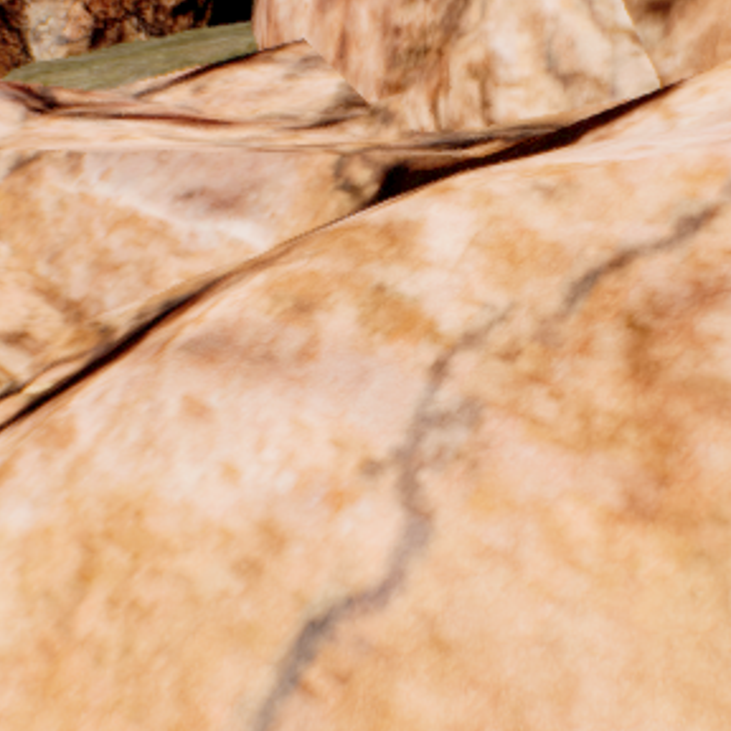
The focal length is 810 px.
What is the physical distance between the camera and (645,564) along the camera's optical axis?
2.96 metres

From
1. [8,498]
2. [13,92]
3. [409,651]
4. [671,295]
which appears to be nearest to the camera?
[409,651]

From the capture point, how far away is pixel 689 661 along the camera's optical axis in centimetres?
271

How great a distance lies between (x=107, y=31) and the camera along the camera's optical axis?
1754 centimetres

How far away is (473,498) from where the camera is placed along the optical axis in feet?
11.2

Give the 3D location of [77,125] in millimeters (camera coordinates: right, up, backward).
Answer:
(-3203, 2769, -9490)

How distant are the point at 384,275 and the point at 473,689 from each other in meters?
2.25

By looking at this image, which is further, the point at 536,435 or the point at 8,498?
the point at 8,498

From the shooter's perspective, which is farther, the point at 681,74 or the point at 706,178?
the point at 681,74

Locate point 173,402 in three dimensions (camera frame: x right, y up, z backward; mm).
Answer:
(-976, -168, -4518)

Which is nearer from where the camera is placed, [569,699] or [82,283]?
[569,699]

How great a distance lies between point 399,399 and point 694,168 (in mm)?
1815

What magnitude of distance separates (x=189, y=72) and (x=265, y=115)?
7.46 ft

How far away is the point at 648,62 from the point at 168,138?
199 inches

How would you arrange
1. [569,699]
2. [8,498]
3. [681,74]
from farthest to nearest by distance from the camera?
1. [681,74]
2. [8,498]
3. [569,699]

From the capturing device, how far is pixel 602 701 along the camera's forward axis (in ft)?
9.05

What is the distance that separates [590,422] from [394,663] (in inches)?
47.6

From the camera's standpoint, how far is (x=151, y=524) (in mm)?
4052

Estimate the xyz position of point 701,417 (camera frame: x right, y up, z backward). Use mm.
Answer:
(1337, -201, -3097)

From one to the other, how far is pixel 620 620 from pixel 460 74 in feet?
18.3

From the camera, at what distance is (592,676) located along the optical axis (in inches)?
111

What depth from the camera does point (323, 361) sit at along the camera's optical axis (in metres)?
4.26

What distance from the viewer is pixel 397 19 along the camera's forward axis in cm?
836
